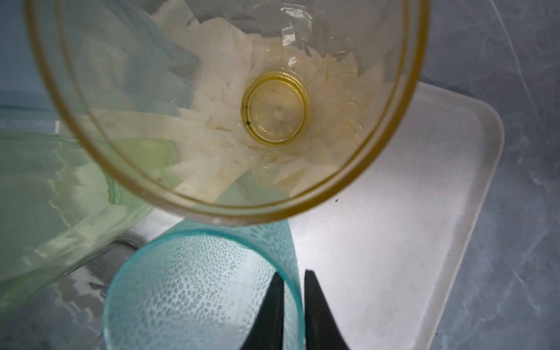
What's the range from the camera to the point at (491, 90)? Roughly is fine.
Approx. 18cm.
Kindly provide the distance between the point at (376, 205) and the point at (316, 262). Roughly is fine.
Approx. 8cm.
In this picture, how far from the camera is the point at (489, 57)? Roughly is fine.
Approx. 18cm.
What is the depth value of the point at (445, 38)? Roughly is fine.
Approx. 18cm.
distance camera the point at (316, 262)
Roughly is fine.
Approx. 20cm.
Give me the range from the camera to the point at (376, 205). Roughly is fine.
Approx. 19cm.
